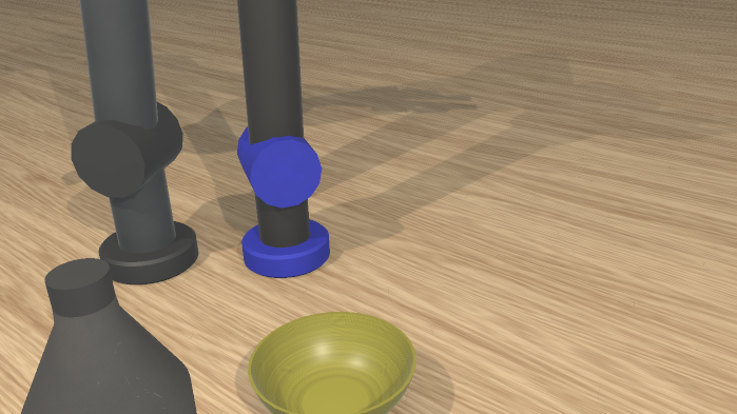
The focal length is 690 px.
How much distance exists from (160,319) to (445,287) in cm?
35.9

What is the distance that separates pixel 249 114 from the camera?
0.871 meters

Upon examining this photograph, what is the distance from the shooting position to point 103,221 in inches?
43.56

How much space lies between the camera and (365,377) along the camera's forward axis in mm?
732

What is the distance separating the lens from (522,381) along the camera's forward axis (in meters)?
0.726

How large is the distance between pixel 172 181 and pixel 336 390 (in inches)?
25.95

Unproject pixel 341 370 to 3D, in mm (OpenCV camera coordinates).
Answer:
(-29, 175, 743)

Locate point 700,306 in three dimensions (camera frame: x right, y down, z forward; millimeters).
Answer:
(404, 120, 838)

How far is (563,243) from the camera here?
3.245 feet

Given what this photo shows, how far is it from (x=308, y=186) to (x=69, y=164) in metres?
0.671

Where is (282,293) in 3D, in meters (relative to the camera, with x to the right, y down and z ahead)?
(-0.112, 0.112, 0.897)

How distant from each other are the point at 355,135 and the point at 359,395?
0.802m

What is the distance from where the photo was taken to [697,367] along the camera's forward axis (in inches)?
28.99

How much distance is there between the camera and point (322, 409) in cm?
69.4

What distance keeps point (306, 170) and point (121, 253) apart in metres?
0.281

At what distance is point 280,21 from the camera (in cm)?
81.3

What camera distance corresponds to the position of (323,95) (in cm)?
170.8

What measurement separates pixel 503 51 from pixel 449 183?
3.312 feet
